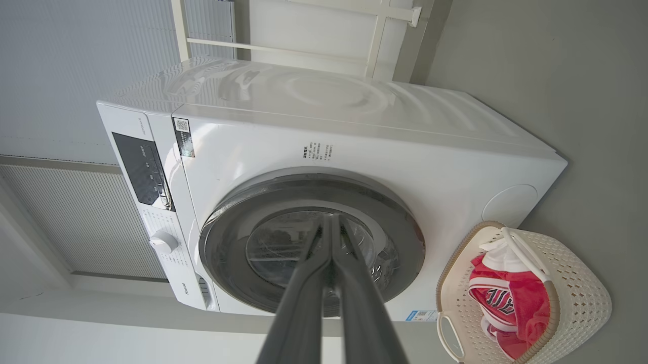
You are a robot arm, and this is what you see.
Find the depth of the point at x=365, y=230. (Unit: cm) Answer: The depth is 51.5 cm.
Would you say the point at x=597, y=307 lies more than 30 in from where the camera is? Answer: No.
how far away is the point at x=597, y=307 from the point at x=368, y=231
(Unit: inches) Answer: I'd say 13.6 in.
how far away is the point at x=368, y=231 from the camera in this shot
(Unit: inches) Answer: 20.1 in.
